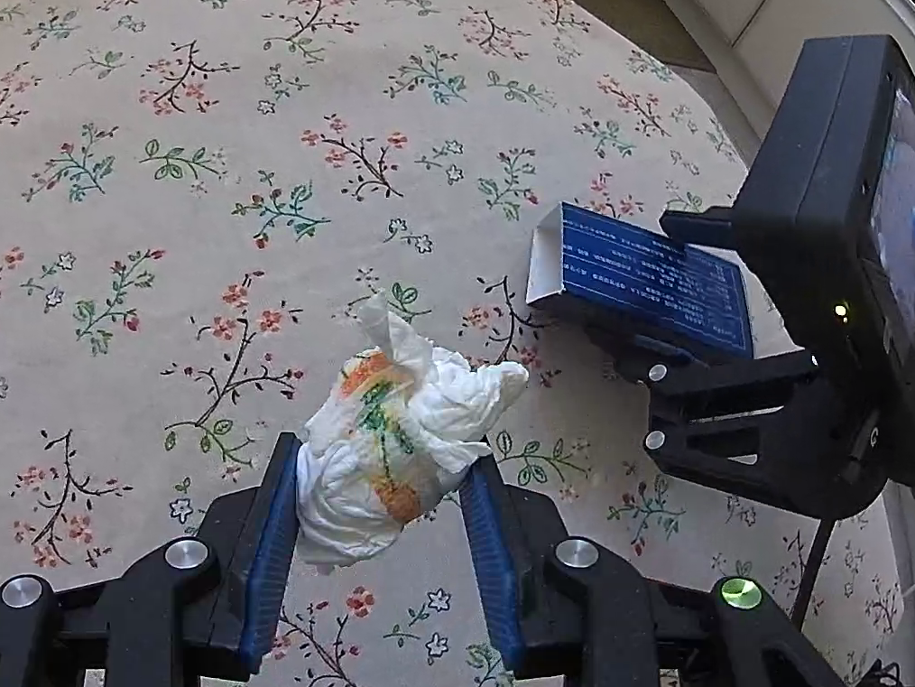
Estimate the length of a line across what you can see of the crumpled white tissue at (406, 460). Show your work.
Physical span ≈ 3.2 cm
Endpoints: (314, 414), (458, 486)
Apparent span = √((458 − 314)² + (486 − 414)²) = 161 px
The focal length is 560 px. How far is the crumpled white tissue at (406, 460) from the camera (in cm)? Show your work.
Depth = focal length × physical span / apparent span = 560 × 3.2 / 161 = 11.1 cm
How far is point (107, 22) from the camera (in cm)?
27.8
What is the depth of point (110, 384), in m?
0.203
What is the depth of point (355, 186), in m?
0.261
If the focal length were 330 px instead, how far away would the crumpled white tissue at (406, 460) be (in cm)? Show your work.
Depth = focal length × physical span / apparent span = 330 × 3.2 / 161 = 6.6 cm
